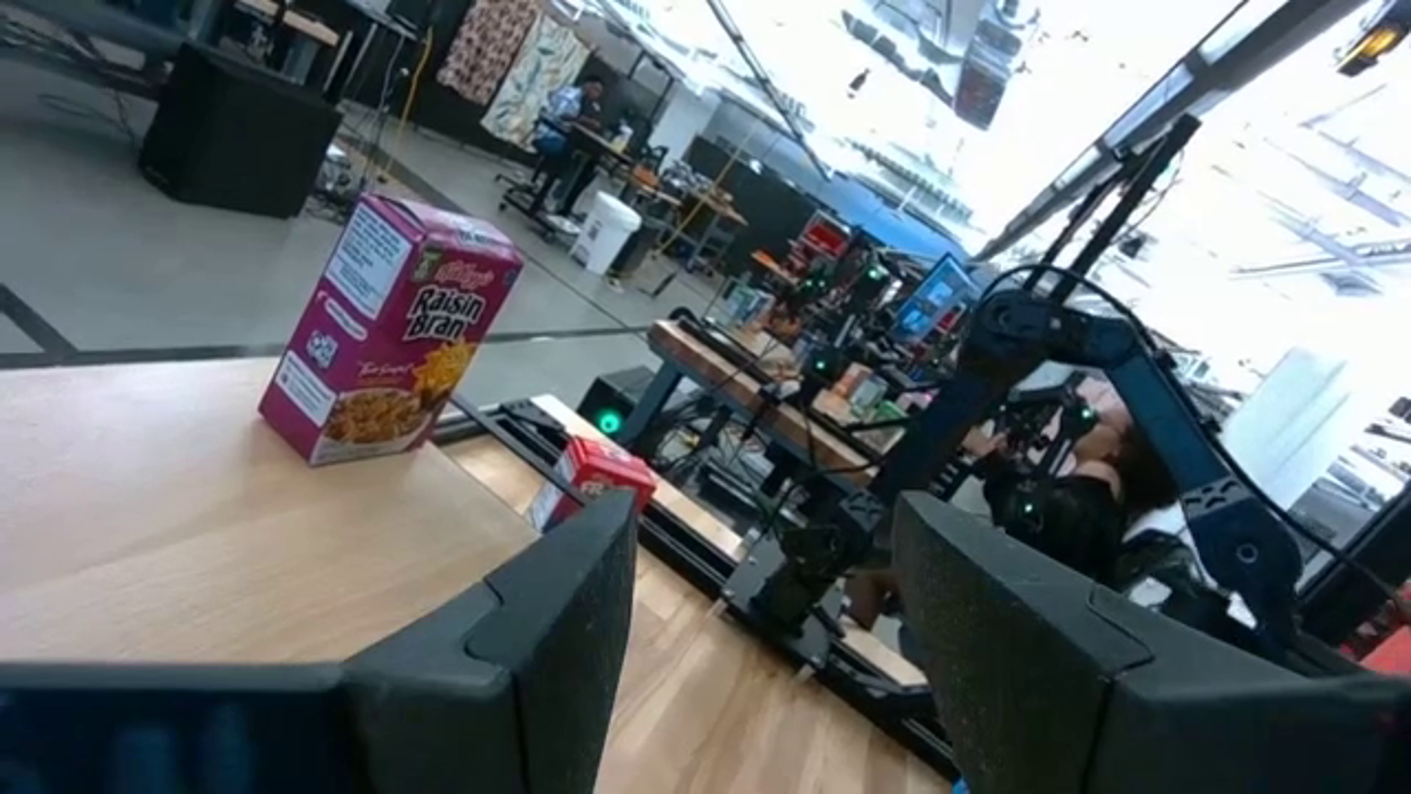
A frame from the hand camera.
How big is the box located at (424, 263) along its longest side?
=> It comes to about 12.8 cm.
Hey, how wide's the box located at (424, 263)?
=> Approximately 8.0 cm.
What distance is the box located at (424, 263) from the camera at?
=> 30.2 cm from the camera.
